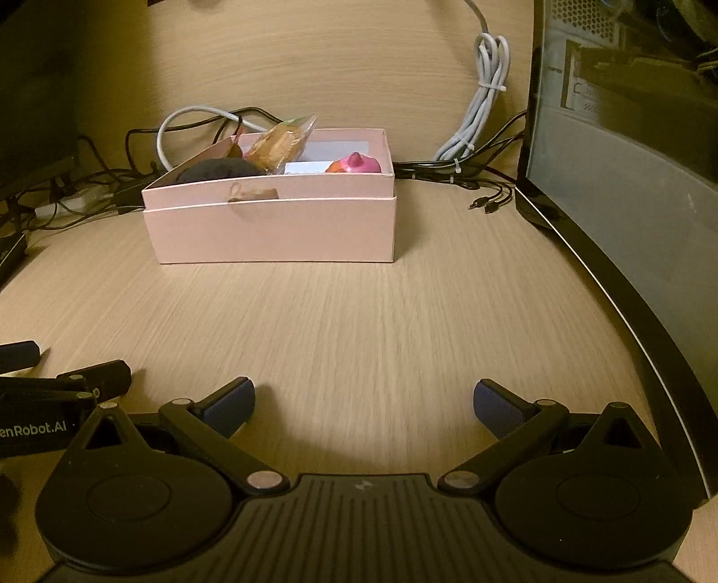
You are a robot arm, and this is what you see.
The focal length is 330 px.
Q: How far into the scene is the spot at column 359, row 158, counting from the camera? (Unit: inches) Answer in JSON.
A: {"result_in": 8.2}
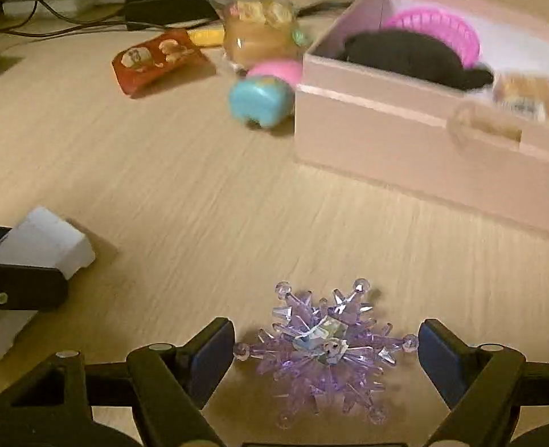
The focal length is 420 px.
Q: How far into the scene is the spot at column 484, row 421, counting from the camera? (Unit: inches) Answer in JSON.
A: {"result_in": 2.4}
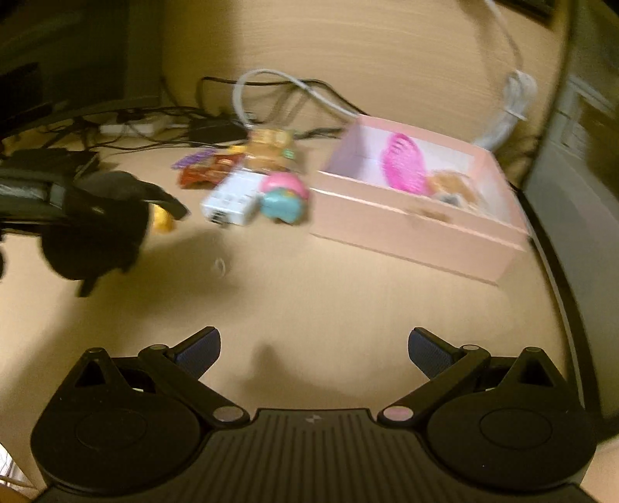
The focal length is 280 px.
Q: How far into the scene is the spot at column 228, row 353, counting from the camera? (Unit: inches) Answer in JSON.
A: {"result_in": 7.2}
